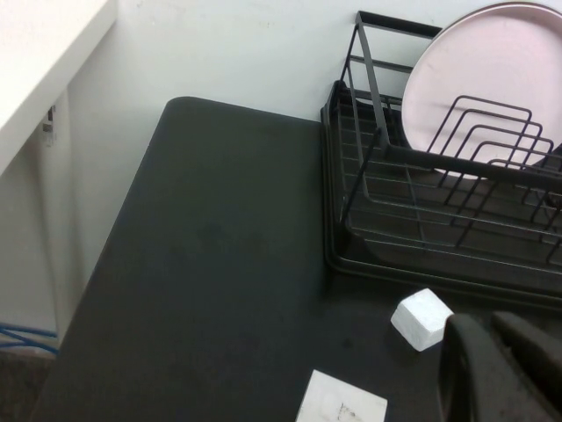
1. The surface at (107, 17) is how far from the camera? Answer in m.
0.630
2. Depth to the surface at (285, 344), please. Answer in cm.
41.1
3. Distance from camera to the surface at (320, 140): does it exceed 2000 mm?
Nope.
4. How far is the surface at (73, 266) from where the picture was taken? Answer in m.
0.866
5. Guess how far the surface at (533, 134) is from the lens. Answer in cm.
62.6
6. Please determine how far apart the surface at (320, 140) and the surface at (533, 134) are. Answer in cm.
24.9
